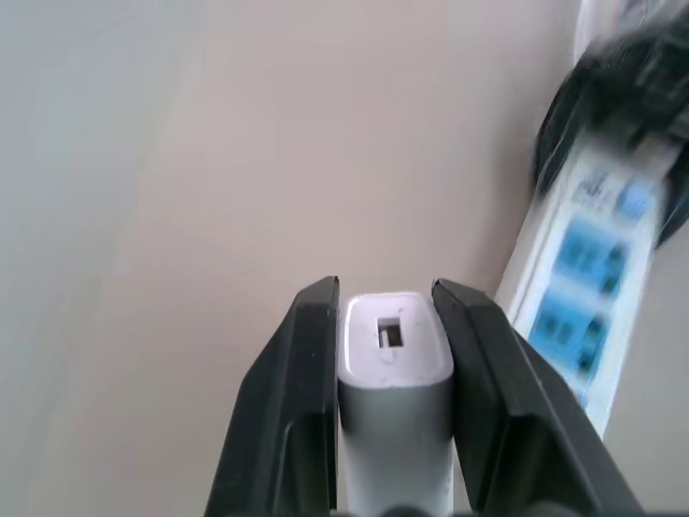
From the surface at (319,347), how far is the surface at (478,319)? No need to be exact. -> about 0.03 m
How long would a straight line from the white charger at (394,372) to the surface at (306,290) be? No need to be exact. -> about 0.03 m
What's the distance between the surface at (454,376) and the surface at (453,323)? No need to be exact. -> about 0.01 m
